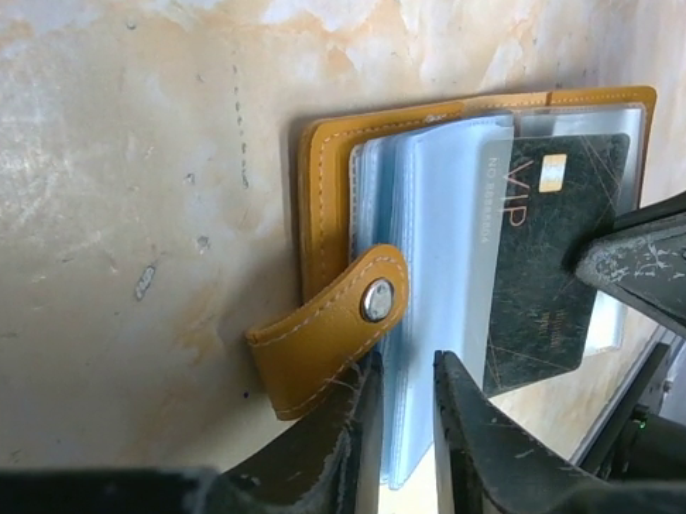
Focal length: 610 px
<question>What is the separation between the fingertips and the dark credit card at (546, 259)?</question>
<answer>66 mm</answer>
